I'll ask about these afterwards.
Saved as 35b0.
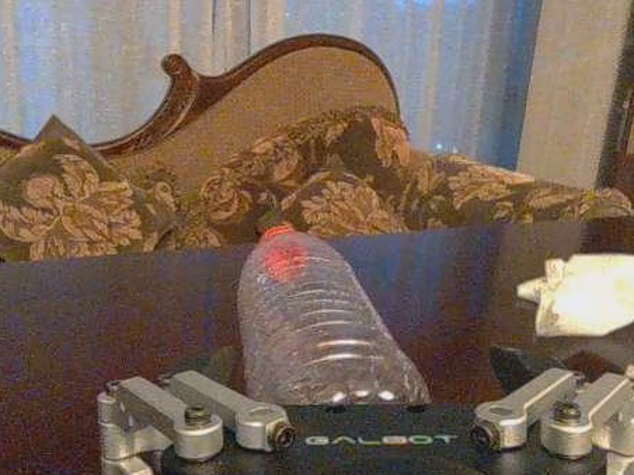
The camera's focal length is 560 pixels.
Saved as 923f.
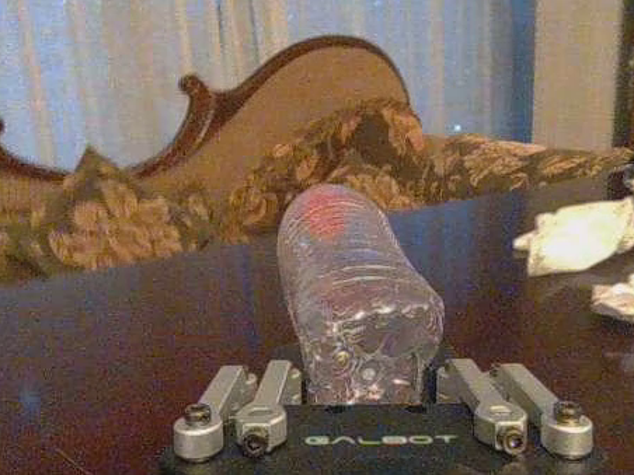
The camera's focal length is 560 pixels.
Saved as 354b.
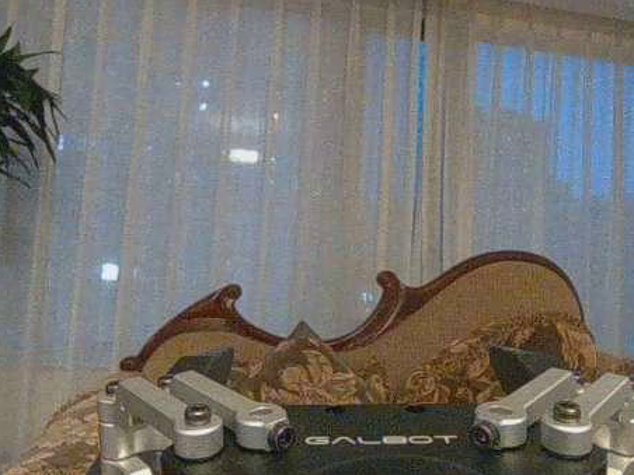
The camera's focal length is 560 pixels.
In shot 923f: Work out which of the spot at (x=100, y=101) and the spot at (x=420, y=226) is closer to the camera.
the spot at (x=420, y=226)

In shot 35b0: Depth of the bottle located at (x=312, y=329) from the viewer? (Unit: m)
around 0.22 m

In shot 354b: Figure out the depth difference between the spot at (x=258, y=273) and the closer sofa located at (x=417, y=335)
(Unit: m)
around 0.61 m

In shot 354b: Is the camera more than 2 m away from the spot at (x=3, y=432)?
yep

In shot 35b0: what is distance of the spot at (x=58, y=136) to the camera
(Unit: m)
around 1.31 m

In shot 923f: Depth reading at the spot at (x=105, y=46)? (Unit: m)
around 2.18 m

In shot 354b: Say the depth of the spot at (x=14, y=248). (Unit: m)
around 2.41 m

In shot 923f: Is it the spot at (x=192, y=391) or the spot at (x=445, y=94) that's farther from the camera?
the spot at (x=445, y=94)

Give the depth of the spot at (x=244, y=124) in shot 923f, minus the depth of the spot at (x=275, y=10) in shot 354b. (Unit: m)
-0.82 m

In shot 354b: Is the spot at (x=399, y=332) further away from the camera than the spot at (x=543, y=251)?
nope

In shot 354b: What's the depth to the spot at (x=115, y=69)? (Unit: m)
around 2.51 m

